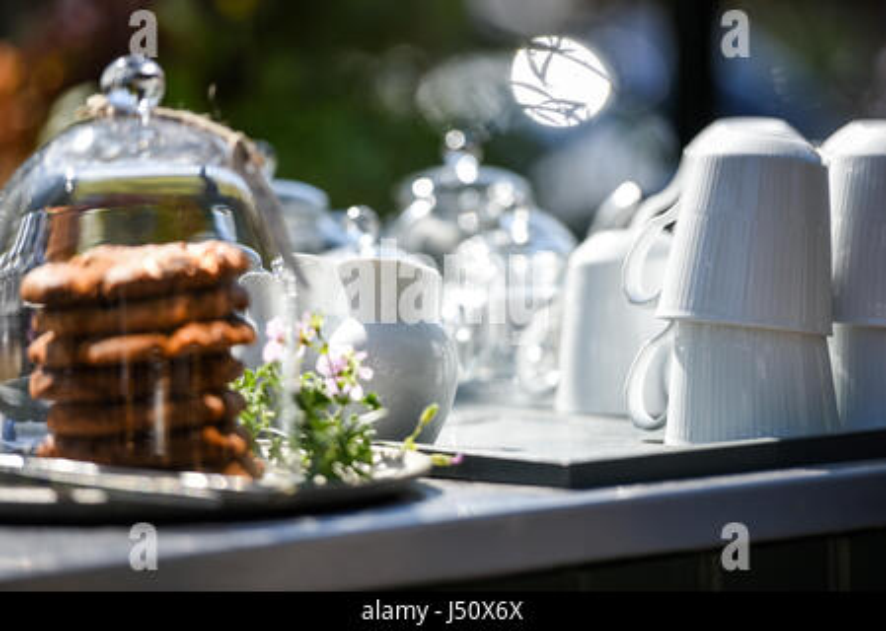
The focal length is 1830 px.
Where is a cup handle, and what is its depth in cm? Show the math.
Position in the image: (644, 377)
Opposite edges: (640, 428), (671, 320)
Span in the image = sqrt((671 - 640)^2 + (428 - 320)^2) = 112 px
Physical span: about 5.5 cm
Depth = focal length * physical span / span in the image = 1830 * 5.5 / 112 = 89.9 cm
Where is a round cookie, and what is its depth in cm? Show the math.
Position in the image: (133, 273)
Opposite edges: (22, 286), (247, 257)
Span in the image = sqrt((247 - 22)^2 + (286 - 257)^2) = 227 px
Physical span: about 8.7 cm
Depth = focal length * physical span / span in the image = 1830 * 8.7 / 227 = 70.1 cm
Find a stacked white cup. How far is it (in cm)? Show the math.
Position in the image: (742, 290)
Opposite edges: (731, 436), (750, 121)
Span in the image = sqrt((750 - 731)^2 + (436 - 121)^2) = 316 px
Physical span: about 14.2 cm
Depth = focal length * physical span / span in the image = 1830 * 14.2 / 316 = 82.2 cm
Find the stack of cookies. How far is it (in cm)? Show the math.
Position in the image: (143, 355)
Opposite edges: (103, 247), (182, 468)
Span in the image = sqrt((182 - 103)^2 + (468 - 247)^2) = 235 px
Physical span: about 9.0 cm
Depth = focal length * physical span / span in the image = 1830 * 9.0 / 235 = 70.1 cm
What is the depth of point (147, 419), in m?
0.697
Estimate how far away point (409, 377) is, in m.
0.845
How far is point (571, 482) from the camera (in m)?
0.720
